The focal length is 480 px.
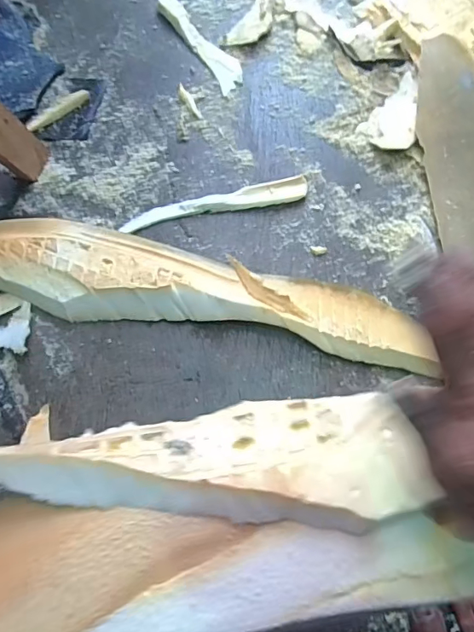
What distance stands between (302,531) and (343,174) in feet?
1.67

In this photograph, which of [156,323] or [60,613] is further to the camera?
[156,323]

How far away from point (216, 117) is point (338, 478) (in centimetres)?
57.9

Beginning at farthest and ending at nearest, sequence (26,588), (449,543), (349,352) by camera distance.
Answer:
(349,352) > (449,543) > (26,588)

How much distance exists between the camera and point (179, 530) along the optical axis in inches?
11.81

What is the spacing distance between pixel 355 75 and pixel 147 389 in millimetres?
548

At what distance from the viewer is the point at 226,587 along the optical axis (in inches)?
11.56

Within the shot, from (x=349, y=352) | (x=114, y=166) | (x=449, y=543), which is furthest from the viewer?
(x=114, y=166)

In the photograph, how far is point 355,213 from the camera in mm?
652

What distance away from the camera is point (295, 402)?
33.2 centimetres

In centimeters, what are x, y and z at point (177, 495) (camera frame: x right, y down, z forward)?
(-3.6, 10.9, 29.9)

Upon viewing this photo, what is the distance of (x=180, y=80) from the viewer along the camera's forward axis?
74.0 cm

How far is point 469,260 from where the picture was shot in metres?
0.60

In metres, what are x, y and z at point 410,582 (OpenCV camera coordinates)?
(0.107, 0.164, 0.303)

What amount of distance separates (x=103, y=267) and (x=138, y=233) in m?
0.07

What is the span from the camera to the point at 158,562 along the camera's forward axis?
0.29 meters

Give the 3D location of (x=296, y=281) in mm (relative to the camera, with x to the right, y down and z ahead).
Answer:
(74, -44, 600)

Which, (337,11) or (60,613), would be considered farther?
(337,11)

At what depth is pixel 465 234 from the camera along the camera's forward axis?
614 millimetres

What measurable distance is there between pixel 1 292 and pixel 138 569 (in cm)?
46.0

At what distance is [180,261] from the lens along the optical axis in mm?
618

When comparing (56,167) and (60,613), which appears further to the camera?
(56,167)

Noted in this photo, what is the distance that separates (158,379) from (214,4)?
2.047ft
